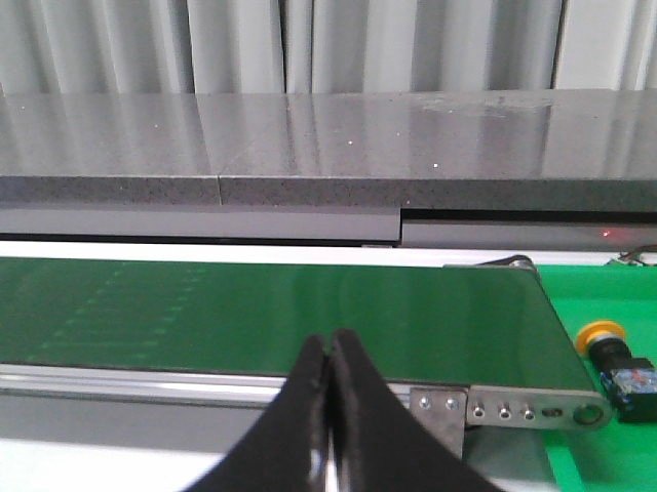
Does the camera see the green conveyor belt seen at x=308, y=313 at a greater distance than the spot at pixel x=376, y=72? no
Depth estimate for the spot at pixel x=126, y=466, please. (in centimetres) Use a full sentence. The camera is separated from the spot at pixel x=126, y=466 by 34 centimetres.
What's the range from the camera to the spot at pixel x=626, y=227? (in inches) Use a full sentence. The camera sees the spot at pixel x=626, y=227 at a depth of 23 inches.
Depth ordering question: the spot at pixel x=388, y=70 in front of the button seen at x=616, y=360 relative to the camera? no
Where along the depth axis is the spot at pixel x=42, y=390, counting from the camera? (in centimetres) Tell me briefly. The spot at pixel x=42, y=390 sits 34 centimetres from the camera.
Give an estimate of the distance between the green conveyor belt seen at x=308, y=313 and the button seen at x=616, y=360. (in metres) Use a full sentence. From the green conveyor belt seen at x=308, y=313 to the button seen at x=616, y=360 it is 0.23 metres.
